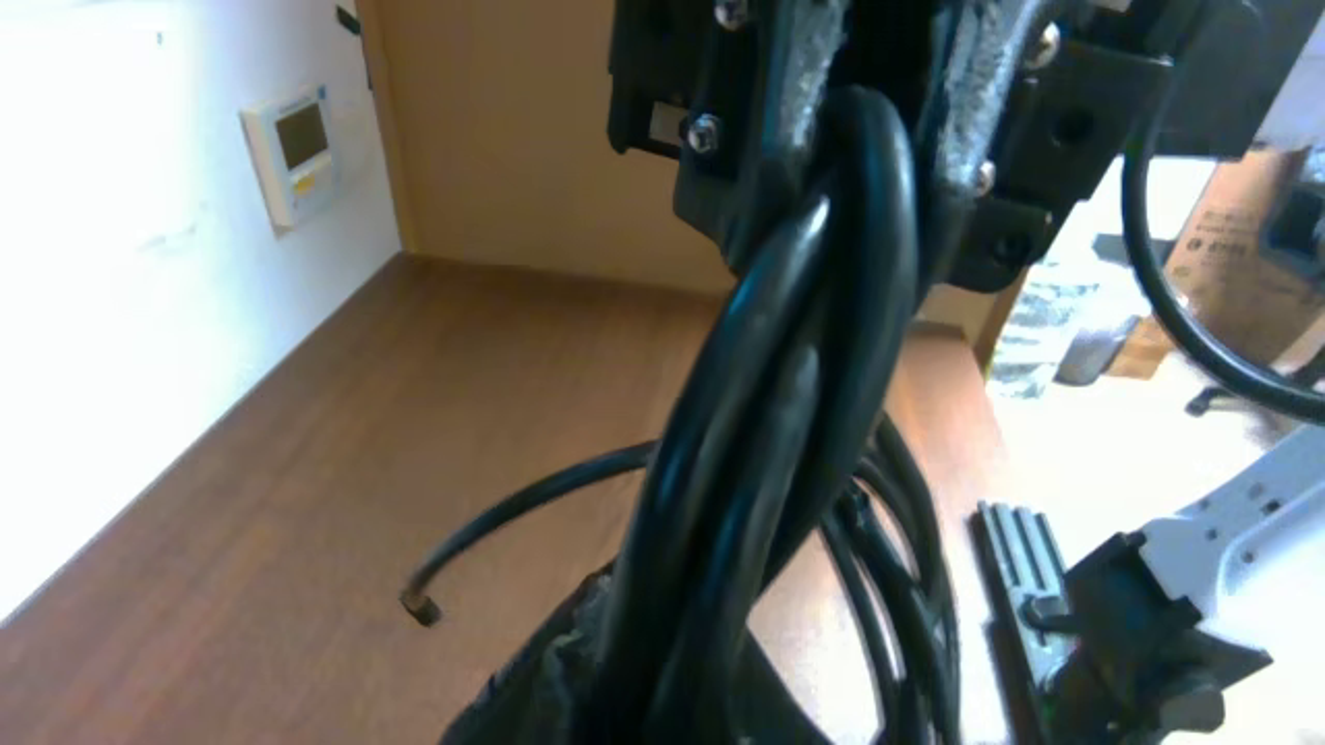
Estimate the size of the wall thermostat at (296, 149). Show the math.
Real size: about 11.7 cm
Endpoints: (282, 100), (314, 209)
Size in pixels = sqrt((314 - 282)^2 + (209 - 100)^2) = 114 px
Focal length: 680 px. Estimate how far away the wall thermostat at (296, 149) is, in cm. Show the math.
Depth = focal length * real size / size in pixels = 680 * 11.7 / 114 = 69.8 cm
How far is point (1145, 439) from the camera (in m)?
2.101
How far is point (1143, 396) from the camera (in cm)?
228.8
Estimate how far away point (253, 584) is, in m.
0.527
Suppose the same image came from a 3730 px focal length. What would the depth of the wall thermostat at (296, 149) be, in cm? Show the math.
Depth = focal length * real size / size in pixels = 3730 * 11.7 / 114 = 382.8 cm
